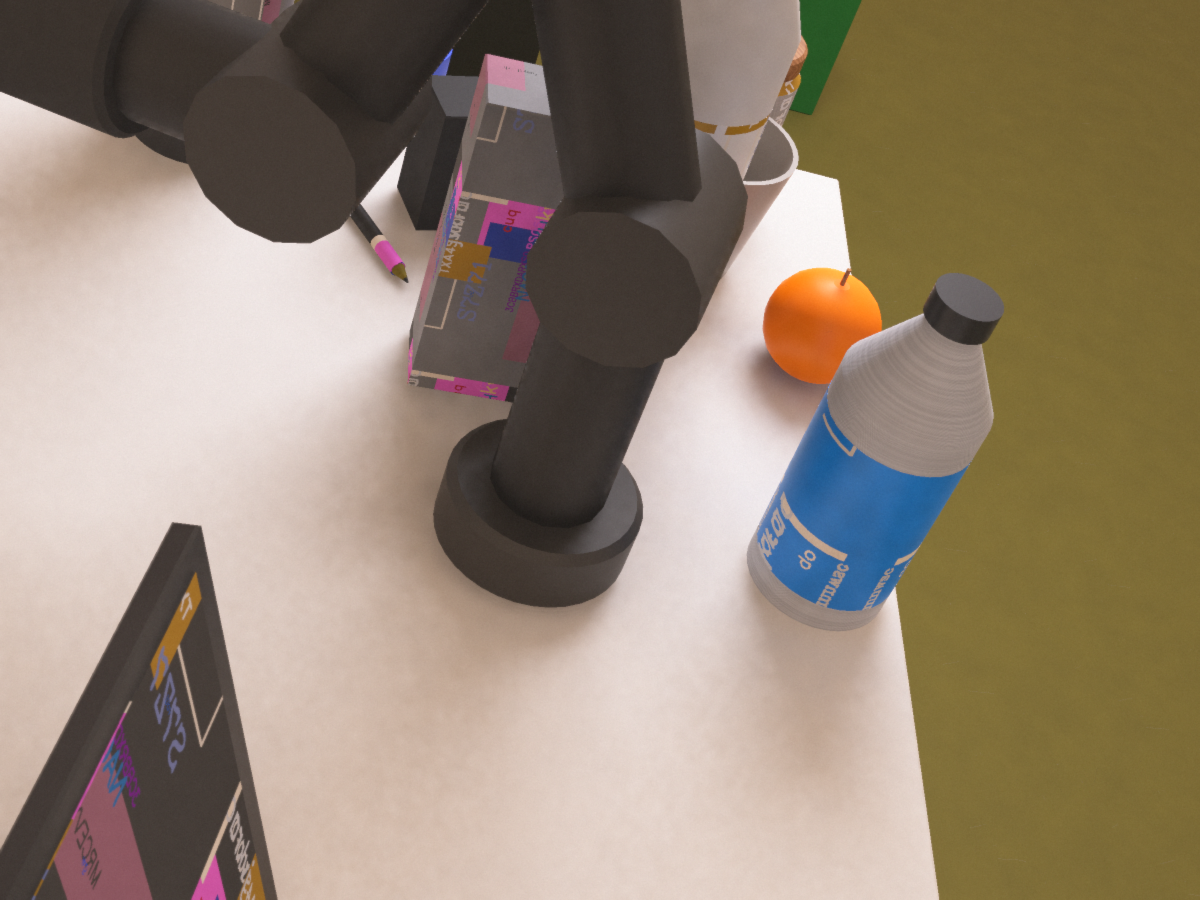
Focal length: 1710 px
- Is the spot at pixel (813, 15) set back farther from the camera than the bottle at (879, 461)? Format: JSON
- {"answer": true}
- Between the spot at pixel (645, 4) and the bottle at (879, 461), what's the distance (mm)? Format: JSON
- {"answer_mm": 231}
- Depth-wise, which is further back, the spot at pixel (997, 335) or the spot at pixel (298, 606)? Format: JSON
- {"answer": "spot at pixel (997, 335)"}
